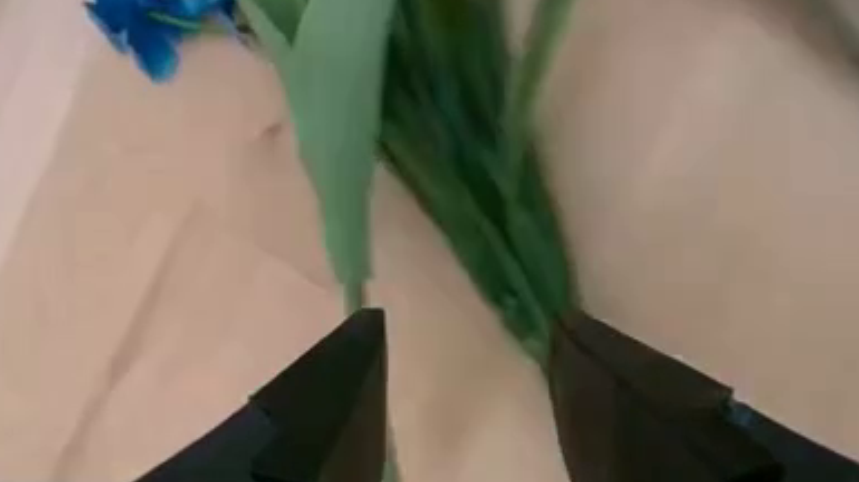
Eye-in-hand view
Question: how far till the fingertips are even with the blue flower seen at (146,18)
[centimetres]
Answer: It's 10.4 cm.

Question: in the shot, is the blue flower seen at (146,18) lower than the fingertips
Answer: No.

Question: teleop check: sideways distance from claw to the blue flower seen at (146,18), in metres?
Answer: 0.079 m to the left.

